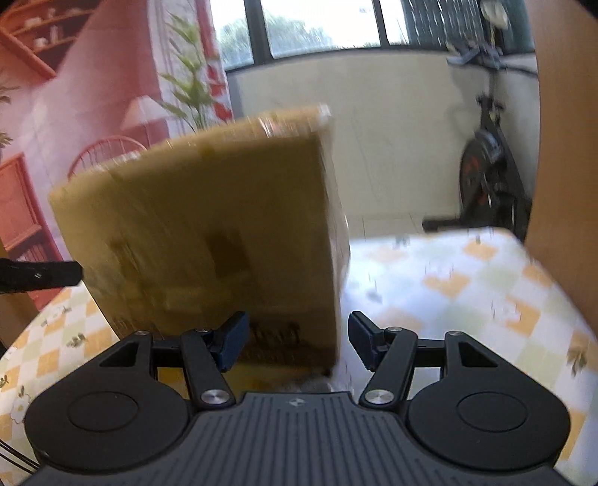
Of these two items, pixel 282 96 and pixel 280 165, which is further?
pixel 282 96

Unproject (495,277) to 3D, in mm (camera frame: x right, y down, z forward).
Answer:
(267, 40, 306)

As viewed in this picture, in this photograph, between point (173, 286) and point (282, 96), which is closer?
point (173, 286)

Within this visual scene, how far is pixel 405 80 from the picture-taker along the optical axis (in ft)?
4.00

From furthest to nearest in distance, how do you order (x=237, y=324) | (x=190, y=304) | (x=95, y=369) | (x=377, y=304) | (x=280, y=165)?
(x=377, y=304)
(x=190, y=304)
(x=280, y=165)
(x=237, y=324)
(x=95, y=369)

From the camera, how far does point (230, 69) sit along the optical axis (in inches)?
56.00

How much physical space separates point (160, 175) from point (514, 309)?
378 millimetres

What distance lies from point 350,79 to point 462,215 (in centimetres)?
93.4

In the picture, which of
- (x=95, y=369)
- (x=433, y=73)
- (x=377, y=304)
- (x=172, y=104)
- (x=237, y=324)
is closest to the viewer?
(x=95, y=369)

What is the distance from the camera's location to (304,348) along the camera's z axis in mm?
238

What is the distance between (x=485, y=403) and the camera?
4.6 cm

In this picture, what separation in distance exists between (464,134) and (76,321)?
1.79 m

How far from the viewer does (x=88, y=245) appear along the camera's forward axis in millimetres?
223

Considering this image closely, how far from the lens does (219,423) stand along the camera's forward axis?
0.05 metres

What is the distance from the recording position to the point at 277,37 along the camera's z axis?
1.33 metres

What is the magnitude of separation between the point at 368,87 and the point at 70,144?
1432mm

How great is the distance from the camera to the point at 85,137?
76.6cm

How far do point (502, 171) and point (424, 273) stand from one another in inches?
37.13

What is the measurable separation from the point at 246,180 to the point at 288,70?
148.2cm

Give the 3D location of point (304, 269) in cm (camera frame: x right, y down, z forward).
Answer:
(0.5, 1.5, 19.3)

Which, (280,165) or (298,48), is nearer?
(280,165)

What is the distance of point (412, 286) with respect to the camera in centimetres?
33.1

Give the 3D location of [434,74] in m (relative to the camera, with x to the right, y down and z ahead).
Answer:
(0.741, -0.940, 1.161)
